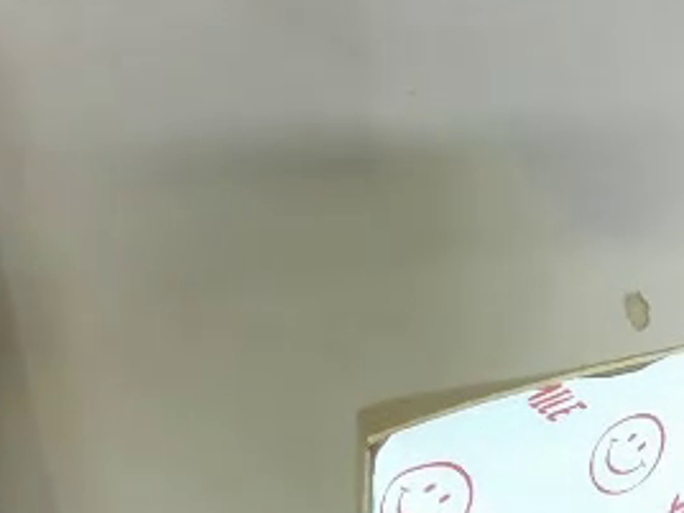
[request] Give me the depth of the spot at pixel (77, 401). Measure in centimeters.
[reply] 32.8 centimeters
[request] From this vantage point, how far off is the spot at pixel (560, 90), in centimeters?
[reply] 32.5 centimeters
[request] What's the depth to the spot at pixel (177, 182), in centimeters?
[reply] 31.7 centimeters
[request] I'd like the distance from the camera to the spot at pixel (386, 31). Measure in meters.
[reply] 0.315 meters
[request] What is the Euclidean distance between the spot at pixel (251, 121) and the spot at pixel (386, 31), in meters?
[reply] 0.056 meters
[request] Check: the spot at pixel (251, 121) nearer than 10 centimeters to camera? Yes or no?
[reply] No
